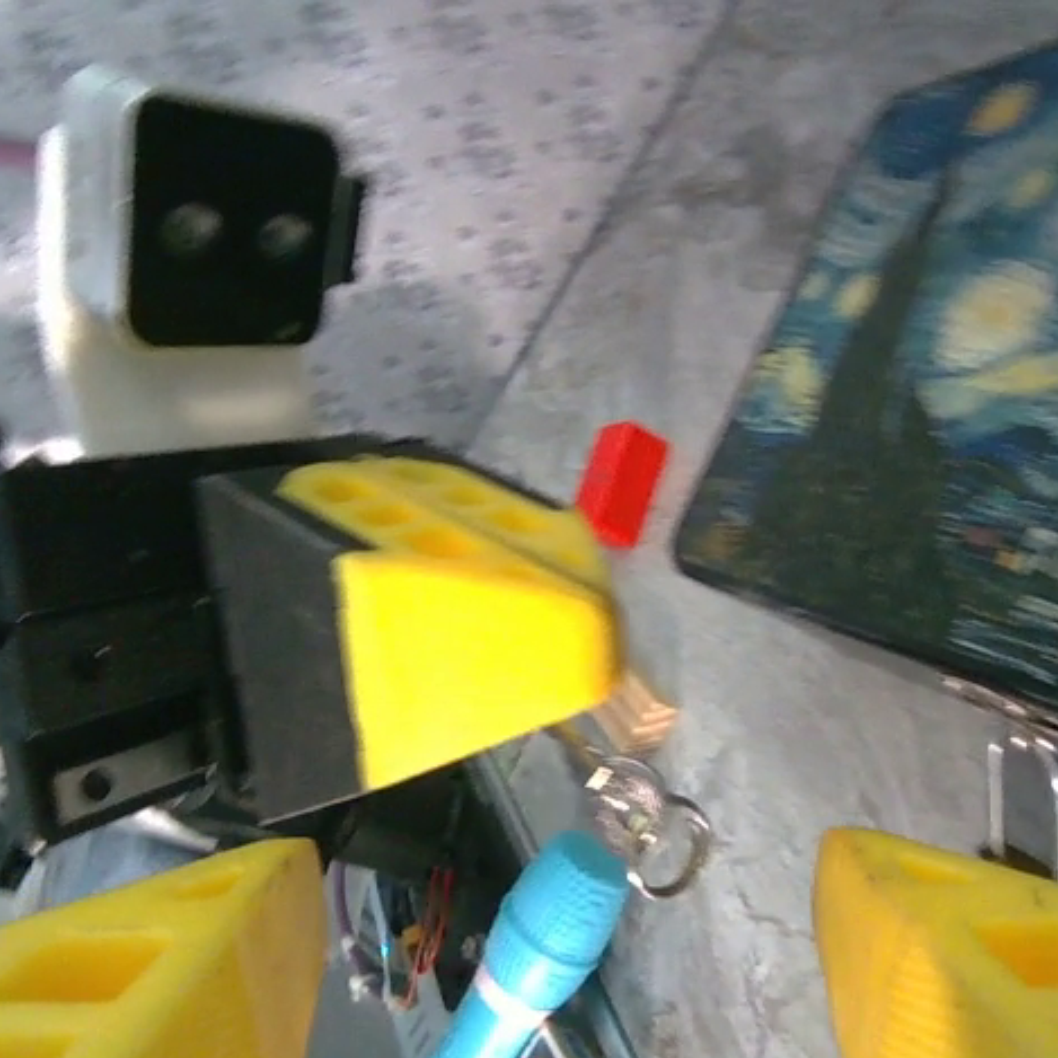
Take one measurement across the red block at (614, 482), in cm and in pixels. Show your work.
Physical span ≈ 4.1 cm
Endpoints: (582, 472), (655, 496)
Span in the image = √((655 - 582)² + (496 - 472)²) = 77 px
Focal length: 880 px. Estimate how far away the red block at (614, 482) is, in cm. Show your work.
Distance = focal length × physical span / span in the image = 880 × 4.1 / 77 = 46.9 cm
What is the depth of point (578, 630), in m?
0.122
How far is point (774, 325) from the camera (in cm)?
29.6
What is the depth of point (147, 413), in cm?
16.6
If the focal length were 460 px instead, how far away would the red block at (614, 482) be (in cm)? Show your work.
Distance = focal length × physical span / span in the image = 460 × 4.1 / 77 = 24.5 cm
